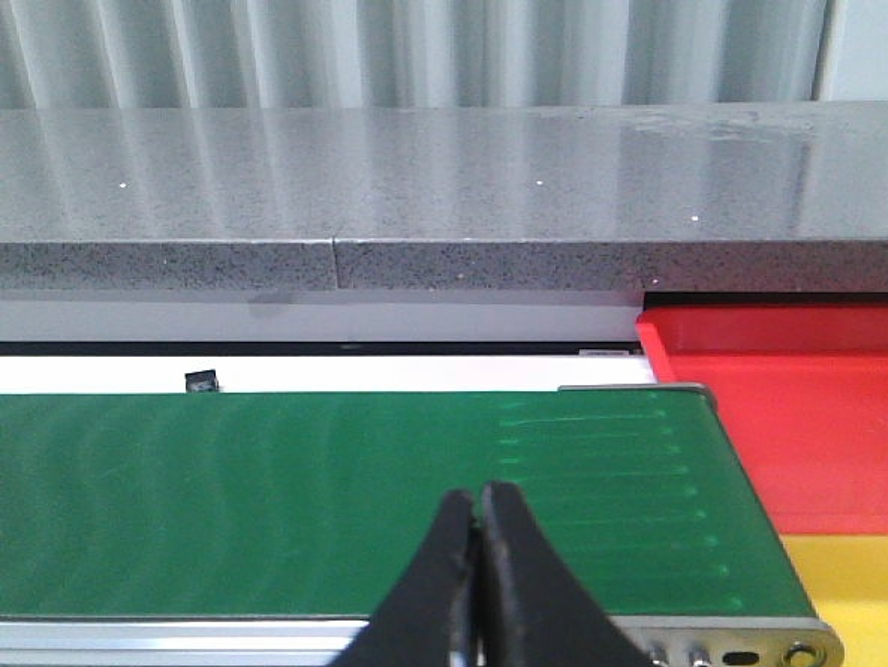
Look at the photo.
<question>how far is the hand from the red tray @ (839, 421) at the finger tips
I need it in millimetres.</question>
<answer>414</answer>
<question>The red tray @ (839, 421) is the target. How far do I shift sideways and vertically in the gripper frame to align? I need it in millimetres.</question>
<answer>right by 222; down by 138</answer>
